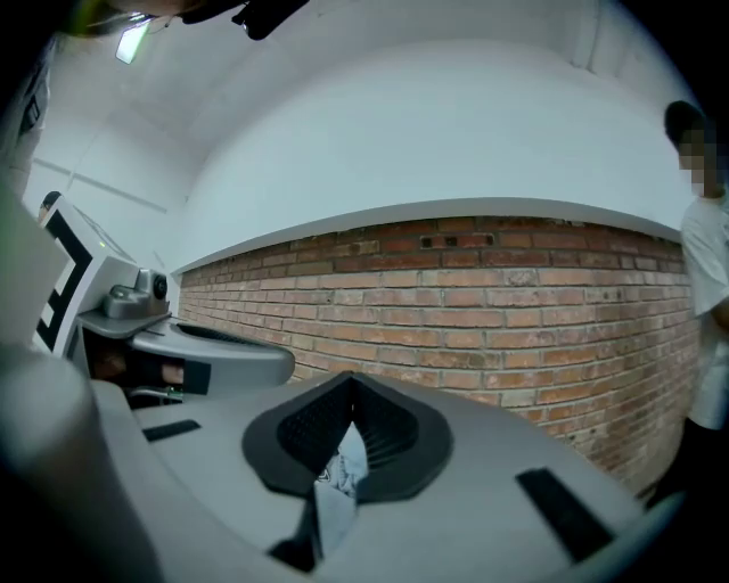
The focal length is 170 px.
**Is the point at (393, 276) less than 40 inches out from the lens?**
Yes.

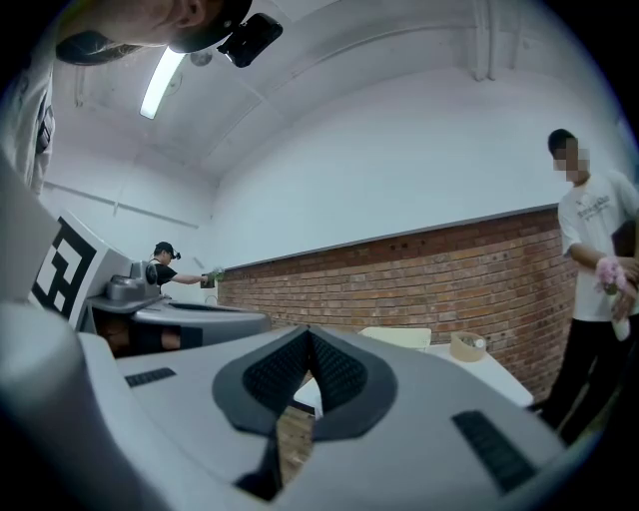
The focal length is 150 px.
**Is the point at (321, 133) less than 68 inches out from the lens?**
Yes.

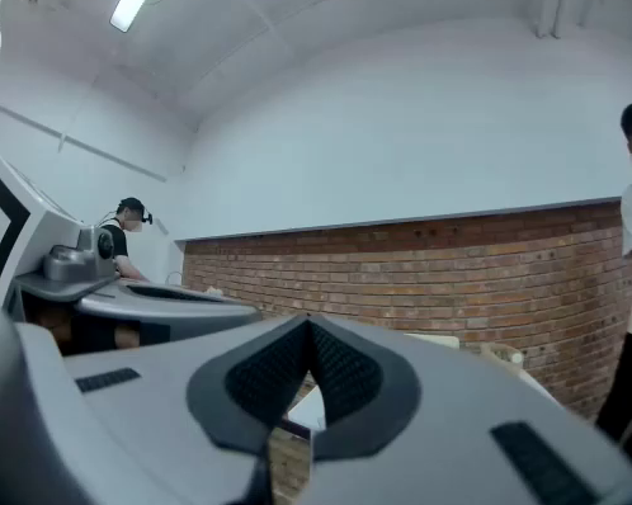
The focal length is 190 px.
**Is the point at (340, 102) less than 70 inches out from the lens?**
Yes.

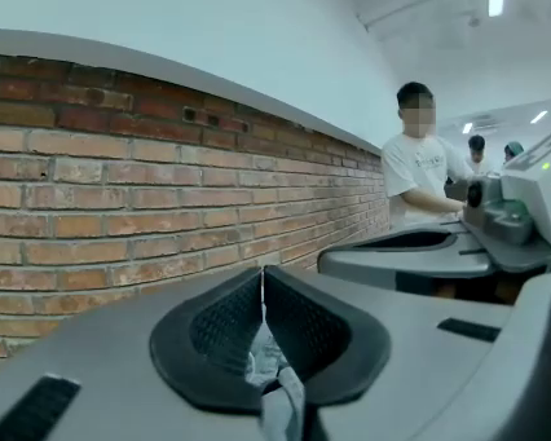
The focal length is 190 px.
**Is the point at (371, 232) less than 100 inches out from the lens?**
Yes.

